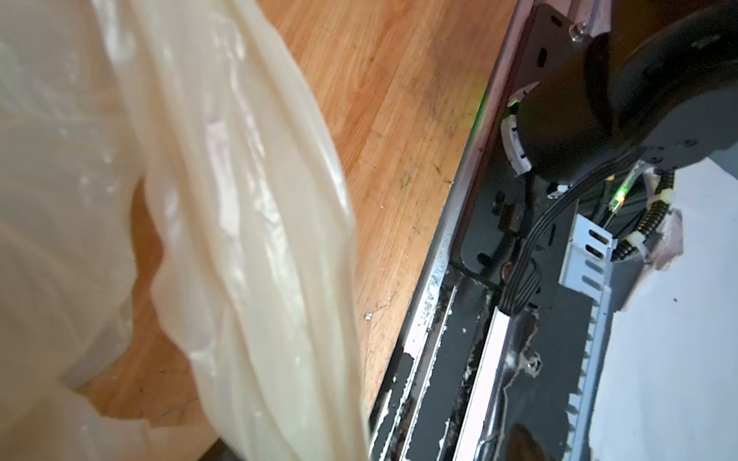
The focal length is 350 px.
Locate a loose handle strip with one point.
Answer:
[255, 268]

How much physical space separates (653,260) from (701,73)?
0.173m

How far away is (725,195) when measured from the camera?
0.936ft

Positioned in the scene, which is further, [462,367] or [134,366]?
[462,367]

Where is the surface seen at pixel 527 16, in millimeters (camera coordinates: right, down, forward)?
(117, -147, 261)

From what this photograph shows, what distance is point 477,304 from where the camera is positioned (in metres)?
0.206

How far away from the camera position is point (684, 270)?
0.254 m

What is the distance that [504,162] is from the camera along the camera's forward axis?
0.222 m

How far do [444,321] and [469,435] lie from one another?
0.196 feet

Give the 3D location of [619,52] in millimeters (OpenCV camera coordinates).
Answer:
(91, -60, 128)

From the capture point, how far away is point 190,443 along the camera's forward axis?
14.7 cm

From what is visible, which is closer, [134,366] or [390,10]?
[134,366]

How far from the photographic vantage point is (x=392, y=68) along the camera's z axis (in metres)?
0.219

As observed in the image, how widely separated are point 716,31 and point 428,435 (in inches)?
7.62

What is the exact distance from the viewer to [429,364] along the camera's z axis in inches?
7.51

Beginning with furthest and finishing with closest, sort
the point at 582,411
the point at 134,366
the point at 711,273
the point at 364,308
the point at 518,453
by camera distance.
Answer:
1. the point at 711,273
2. the point at 582,411
3. the point at 364,308
4. the point at 134,366
5. the point at 518,453

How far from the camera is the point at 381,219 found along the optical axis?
0.199m

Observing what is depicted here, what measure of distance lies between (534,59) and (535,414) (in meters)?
0.216
